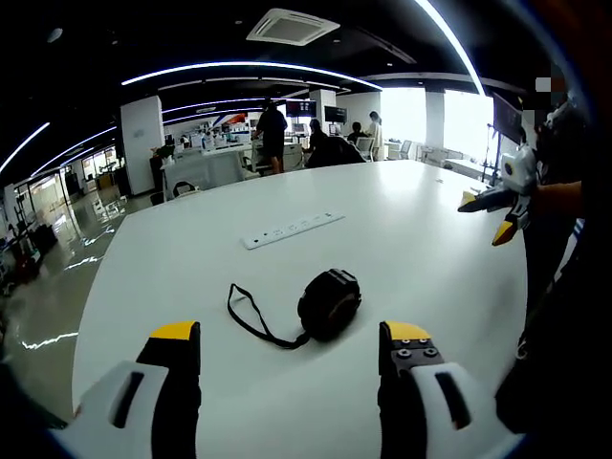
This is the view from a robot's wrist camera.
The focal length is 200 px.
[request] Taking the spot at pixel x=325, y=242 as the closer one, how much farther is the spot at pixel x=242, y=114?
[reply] 16.2 feet.
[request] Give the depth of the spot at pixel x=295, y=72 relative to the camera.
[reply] 13.8 feet.
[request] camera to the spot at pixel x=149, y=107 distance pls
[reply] 10.0 feet.
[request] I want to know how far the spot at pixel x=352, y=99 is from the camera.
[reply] 18.4 feet.
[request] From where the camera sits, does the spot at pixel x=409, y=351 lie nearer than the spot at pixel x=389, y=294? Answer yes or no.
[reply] Yes.
